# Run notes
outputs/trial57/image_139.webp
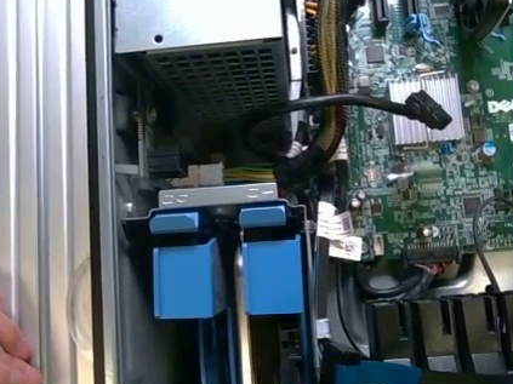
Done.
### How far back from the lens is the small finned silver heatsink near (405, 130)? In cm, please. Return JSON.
{"value_cm": 31}

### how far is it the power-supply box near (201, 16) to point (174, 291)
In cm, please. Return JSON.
{"value_cm": 10}

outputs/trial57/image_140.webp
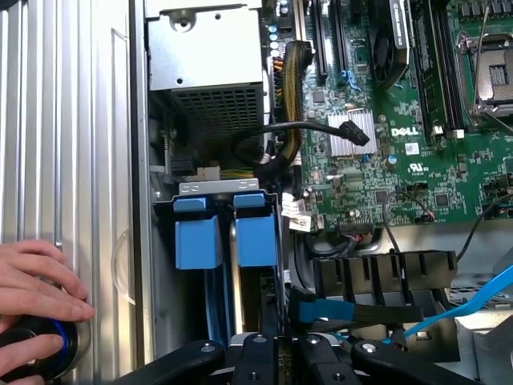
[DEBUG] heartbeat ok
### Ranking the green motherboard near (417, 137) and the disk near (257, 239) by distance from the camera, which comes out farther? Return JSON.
{"value": "green motherboard"}

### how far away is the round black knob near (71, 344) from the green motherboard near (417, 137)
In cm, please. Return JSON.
{"value_cm": 40}

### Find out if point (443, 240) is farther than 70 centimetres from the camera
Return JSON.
{"value": false}

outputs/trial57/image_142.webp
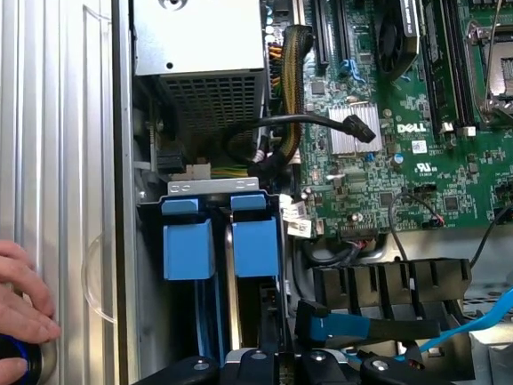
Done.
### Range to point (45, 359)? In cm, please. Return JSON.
{"value_cm": 30}

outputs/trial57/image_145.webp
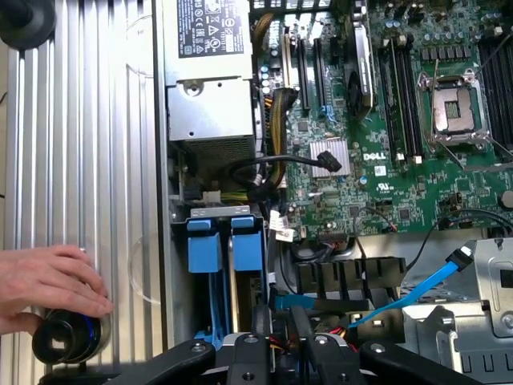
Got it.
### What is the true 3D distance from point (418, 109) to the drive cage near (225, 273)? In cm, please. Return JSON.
{"value_cm": 31}

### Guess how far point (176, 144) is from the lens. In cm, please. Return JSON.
{"value_cm": 25}

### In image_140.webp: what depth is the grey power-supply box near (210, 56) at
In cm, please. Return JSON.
{"value_cm": 18}

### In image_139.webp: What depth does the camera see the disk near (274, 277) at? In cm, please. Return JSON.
{"value_cm": 17}

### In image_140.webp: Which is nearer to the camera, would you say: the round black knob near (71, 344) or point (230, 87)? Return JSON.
{"value": "point (230, 87)"}

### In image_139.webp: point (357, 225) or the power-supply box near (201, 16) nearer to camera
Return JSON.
{"value": "power-supply box near (201, 16)"}

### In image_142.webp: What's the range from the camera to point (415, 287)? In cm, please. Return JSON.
{"value_cm": 23}

